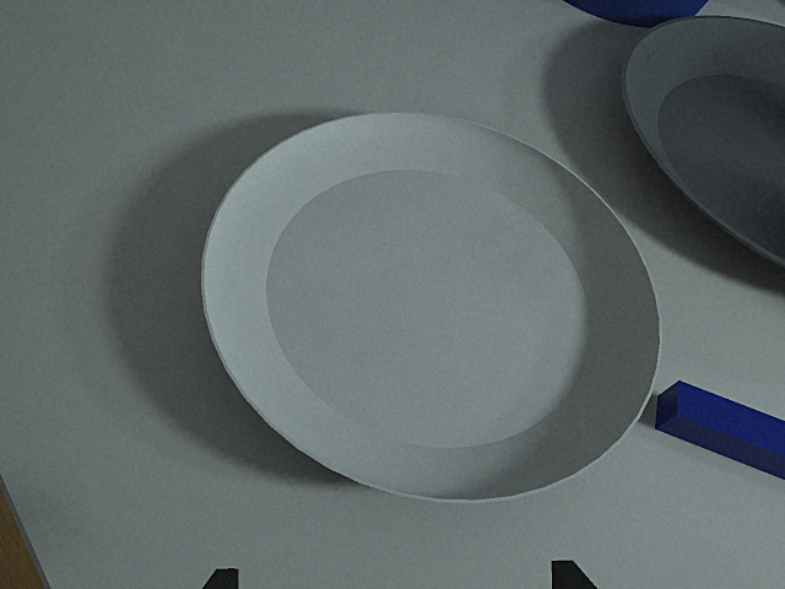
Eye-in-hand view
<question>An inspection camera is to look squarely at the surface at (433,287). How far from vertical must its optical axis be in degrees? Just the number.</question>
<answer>0</answer>
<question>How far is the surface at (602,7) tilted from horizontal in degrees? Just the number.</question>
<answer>79</answer>
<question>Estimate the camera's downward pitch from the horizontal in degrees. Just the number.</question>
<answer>56</answer>
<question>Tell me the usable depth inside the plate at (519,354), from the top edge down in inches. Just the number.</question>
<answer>0.7</answer>
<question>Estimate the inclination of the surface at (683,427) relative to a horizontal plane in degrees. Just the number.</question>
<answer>90</answer>
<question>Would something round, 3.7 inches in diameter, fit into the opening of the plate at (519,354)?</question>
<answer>Yes.</answer>
